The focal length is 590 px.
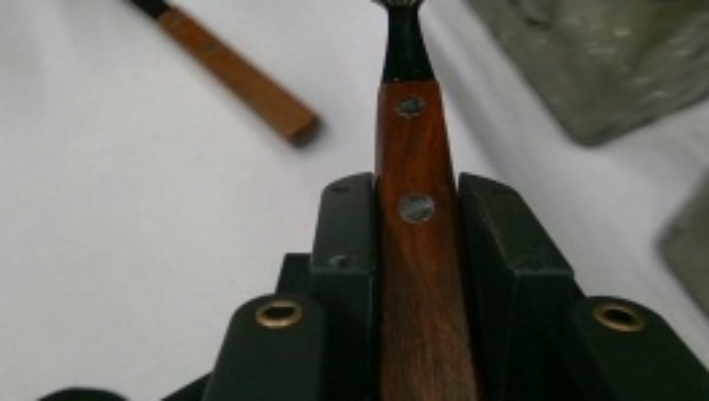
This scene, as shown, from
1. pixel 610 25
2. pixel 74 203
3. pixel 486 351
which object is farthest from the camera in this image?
pixel 74 203

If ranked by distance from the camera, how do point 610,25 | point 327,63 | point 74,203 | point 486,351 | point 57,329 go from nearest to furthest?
point 486,351, point 610,25, point 57,329, point 74,203, point 327,63

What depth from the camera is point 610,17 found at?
0.170 metres

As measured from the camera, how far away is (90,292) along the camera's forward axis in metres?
0.208

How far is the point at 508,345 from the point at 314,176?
156 mm

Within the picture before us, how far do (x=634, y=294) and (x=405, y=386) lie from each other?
0.492ft

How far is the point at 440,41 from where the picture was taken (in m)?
0.250

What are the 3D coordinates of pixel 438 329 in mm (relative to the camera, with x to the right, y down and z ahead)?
(11, 17, 76)

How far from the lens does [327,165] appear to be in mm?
225

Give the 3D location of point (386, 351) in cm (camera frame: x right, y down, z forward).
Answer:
(0.4, 1.9, 7.5)

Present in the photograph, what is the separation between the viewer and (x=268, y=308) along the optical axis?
7.0 cm

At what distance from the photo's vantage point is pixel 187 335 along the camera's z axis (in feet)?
0.648

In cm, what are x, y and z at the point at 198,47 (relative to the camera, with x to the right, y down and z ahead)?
(-6.6, -6.5, 24.7)

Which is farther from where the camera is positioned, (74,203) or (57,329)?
(74,203)

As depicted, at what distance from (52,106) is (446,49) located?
0.562 ft

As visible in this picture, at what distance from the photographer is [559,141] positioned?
0.223 m

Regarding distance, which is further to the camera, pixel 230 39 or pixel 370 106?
pixel 230 39

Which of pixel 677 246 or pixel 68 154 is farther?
pixel 68 154

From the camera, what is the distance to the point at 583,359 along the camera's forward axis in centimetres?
6.3

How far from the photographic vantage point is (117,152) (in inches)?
9.30

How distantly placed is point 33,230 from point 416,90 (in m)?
0.173

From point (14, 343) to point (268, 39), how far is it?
6.10 inches

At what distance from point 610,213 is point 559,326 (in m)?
0.152
